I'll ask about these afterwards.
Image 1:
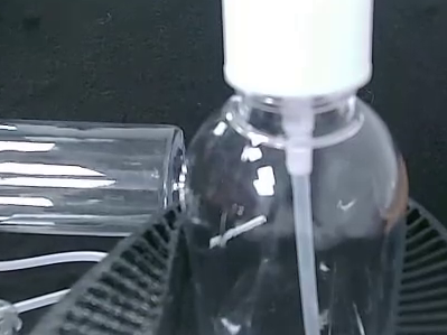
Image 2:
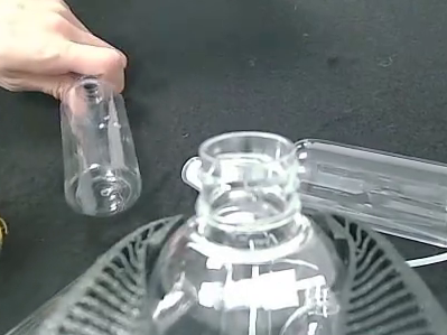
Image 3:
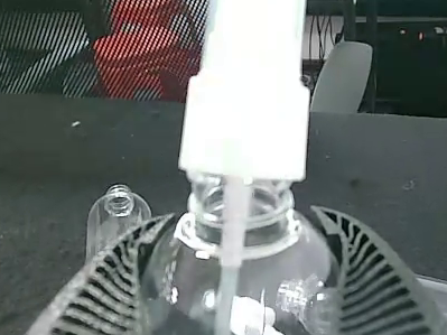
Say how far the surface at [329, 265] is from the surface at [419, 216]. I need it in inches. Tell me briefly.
Estimated: 8.7 in.
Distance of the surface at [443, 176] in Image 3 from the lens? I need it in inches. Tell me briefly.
Around 13.0 in.
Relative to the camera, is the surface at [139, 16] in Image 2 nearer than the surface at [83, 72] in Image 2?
No
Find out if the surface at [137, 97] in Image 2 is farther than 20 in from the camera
No
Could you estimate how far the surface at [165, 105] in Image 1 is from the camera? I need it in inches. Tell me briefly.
Maybe 9.3 in.
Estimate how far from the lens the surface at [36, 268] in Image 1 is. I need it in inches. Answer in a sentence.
That's 7.5 in.
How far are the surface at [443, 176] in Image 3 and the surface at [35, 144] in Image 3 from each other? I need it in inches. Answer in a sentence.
That's roughly 13.2 in.
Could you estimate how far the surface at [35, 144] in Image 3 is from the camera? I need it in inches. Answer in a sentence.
It's roughly 18.0 in from the lens.
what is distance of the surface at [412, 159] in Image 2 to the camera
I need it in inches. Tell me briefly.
10.7 in.
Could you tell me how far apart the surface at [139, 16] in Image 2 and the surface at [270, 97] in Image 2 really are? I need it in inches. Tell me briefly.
Roughly 5.7 in.
